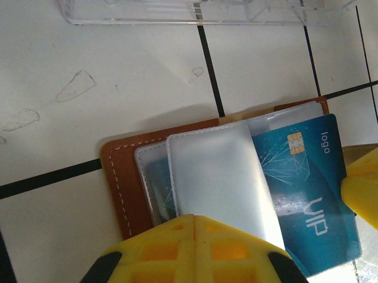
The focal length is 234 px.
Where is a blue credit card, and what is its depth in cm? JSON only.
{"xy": [301, 177], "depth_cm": 12.3}
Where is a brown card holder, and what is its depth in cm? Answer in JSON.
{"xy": [121, 183], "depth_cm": 8.8}
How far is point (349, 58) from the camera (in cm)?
20.6
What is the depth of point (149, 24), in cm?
10.2
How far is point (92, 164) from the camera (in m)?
0.086
